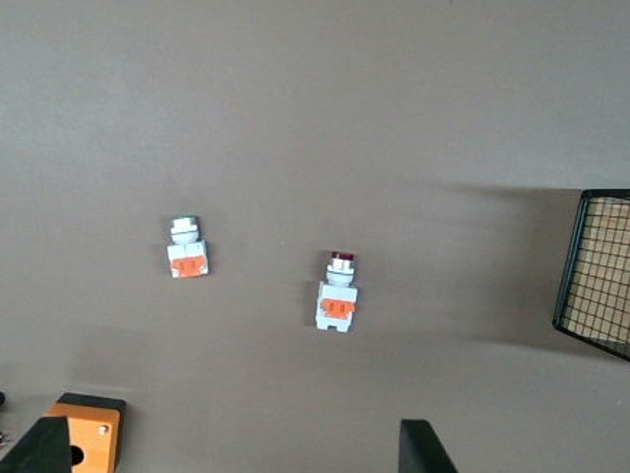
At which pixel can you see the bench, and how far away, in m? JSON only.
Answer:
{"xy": [237, 75], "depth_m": 0.585}

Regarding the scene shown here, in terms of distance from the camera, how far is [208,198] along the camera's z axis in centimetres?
59.3

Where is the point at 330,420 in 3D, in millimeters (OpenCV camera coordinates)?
(17, 207, 630)

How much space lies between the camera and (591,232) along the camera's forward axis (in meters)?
0.62

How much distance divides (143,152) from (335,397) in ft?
1.12

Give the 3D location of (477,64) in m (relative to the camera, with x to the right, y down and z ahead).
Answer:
(0.173, -0.184, 0.613)

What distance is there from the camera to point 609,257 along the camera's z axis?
58.7 cm

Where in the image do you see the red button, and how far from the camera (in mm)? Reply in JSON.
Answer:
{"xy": [338, 297], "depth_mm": 586}

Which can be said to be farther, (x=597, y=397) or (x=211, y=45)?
(x=597, y=397)

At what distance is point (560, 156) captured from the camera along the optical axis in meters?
0.63

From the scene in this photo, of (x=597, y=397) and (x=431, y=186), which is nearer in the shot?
(x=431, y=186)

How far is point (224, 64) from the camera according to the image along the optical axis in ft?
1.91

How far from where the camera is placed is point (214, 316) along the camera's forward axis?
60.5 centimetres

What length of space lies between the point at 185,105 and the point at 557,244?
1.424ft

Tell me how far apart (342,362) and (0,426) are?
387 millimetres

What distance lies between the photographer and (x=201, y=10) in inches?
22.65

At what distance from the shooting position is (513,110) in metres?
0.62

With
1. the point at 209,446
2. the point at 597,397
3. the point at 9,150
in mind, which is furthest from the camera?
the point at 597,397

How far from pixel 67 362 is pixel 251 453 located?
0.751 feet
